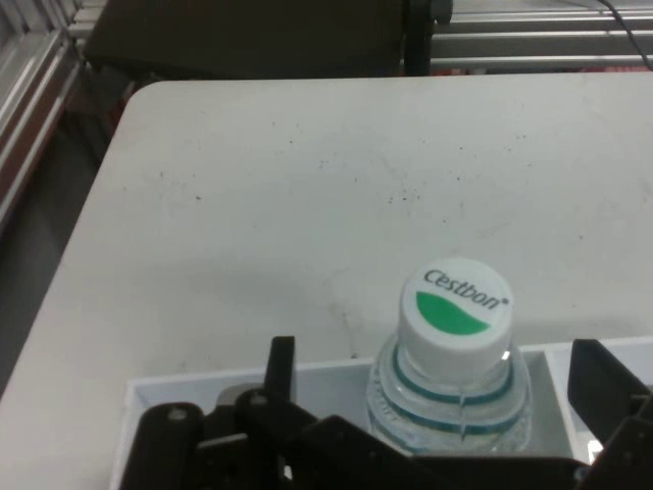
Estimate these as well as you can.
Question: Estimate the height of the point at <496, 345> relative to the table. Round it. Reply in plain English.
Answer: It's 0.19 meters up.

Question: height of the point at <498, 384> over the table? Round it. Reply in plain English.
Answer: It's 0.15 meters up.

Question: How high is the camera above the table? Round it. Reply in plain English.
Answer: The camera is at 0.34 meters.

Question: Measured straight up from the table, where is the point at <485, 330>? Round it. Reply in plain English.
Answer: It's 0.19 meters up.

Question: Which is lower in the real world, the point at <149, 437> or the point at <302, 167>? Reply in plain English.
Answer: The point at <302, 167> is lower.

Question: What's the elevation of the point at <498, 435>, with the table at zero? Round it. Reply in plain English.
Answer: It's 0.13 meters up.

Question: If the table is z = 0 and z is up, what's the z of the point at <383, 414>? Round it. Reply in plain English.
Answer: Its height is 0.13 meters.

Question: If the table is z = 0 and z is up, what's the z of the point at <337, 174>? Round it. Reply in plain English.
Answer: It's 0.00 meters up.

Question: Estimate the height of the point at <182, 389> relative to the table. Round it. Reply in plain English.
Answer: Its height is 0.07 meters.

